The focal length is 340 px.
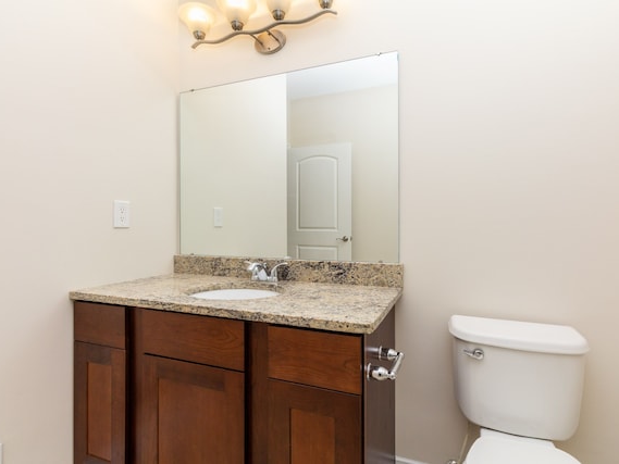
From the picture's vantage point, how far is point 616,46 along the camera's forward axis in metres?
1.11

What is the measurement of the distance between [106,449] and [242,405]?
2.05ft

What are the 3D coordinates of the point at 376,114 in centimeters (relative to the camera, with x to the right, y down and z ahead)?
(29, -50, 143)

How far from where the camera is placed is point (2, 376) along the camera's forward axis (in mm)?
1125

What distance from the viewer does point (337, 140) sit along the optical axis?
1.51 m

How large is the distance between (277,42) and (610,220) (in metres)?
1.51

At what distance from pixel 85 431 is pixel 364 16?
1982 millimetres

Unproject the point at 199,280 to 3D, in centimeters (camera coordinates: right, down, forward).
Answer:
(-50, 22, 158)

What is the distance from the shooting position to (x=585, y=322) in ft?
3.78

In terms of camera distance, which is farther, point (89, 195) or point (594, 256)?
point (89, 195)

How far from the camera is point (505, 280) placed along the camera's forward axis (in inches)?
49.0

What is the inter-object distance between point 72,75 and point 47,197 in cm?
47

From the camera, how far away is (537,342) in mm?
1033

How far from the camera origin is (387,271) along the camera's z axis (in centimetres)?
139

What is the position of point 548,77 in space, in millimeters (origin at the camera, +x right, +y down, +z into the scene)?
(850, -549, 1182)

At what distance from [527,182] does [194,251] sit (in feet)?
5.02

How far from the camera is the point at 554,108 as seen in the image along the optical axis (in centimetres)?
118

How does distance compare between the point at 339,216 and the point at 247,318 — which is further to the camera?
the point at 339,216

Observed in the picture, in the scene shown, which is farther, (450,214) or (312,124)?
(312,124)

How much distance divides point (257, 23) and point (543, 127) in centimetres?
134

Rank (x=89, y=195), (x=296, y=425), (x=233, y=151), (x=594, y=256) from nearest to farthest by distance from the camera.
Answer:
(x=296, y=425) → (x=594, y=256) → (x=89, y=195) → (x=233, y=151)

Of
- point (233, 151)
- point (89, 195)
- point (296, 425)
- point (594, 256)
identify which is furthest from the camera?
point (233, 151)

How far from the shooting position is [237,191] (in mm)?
1780
